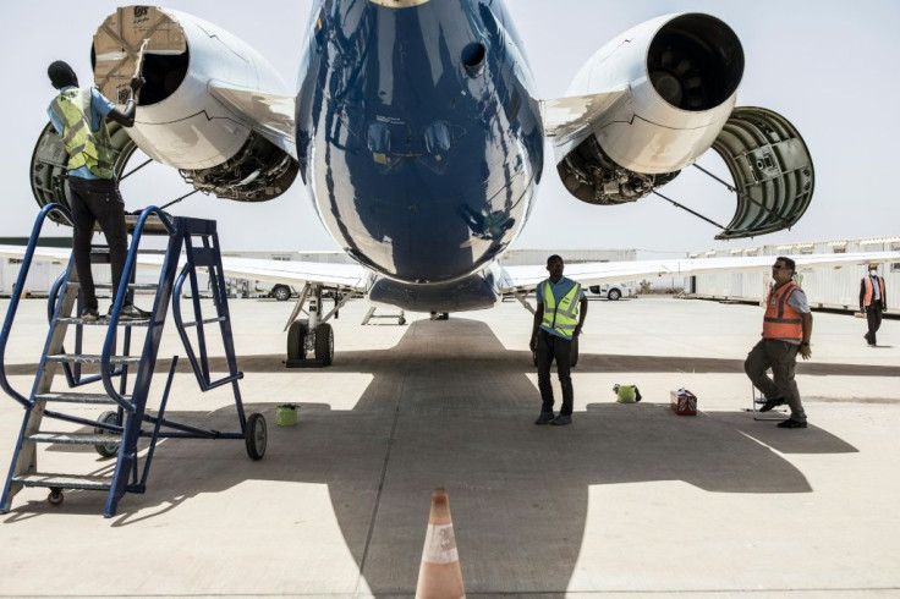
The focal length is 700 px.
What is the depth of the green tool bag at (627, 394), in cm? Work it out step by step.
Opposite edges: (614, 393), (641, 394)
Physical size ≈ 32.5 cm
Size in pixels = √((641 − 614)² + (394 − 393)²) = 27 px
Depth = focal length × physical size / size in pixels = 700 × 32.5 / 27 = 842.6 cm
